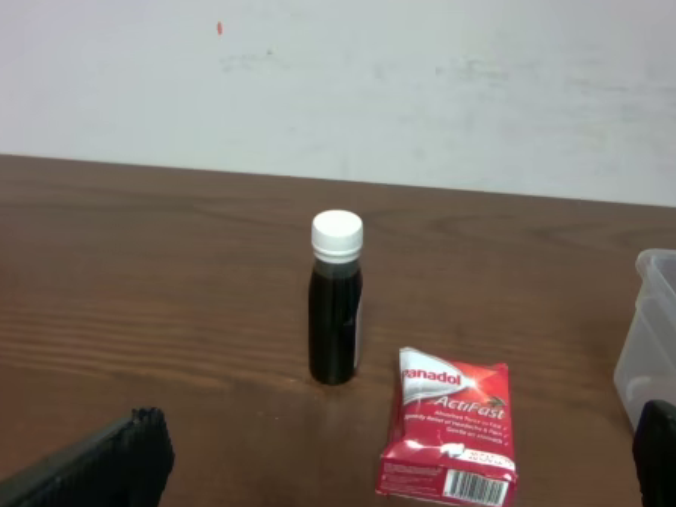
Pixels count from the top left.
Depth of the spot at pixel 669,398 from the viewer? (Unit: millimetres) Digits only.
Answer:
252
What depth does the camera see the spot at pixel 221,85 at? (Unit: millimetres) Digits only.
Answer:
561
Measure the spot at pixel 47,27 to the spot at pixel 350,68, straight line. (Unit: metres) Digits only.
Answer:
0.323
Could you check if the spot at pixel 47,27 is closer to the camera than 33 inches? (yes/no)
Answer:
yes
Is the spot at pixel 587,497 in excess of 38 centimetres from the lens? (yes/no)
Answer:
no
